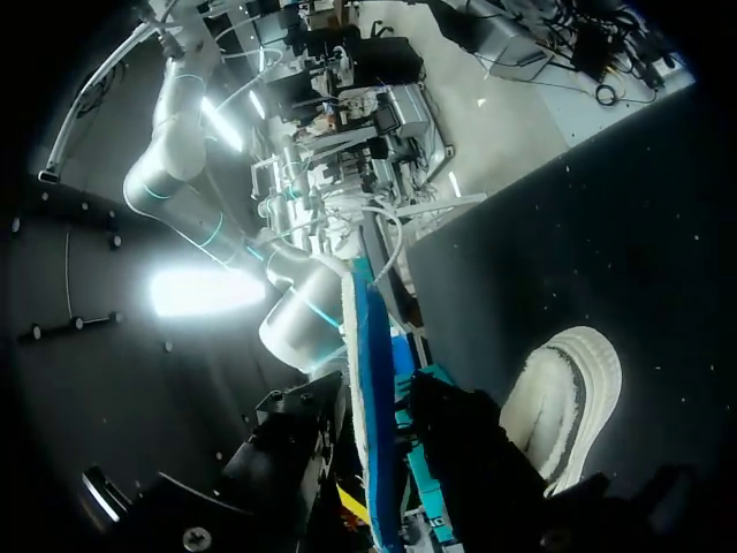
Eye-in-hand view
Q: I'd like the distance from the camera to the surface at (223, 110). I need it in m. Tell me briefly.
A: Approximately 2.76 meters.
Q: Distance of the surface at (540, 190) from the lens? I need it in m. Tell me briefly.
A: Roughly 0.14 meters from the viewpoint.
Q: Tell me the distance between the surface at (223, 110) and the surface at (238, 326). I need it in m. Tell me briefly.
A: Best guess: 3.72 meters.
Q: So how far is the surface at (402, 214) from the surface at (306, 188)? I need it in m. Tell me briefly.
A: roughly 0.83 meters
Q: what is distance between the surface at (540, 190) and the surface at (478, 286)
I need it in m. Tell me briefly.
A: approx 0.18 meters
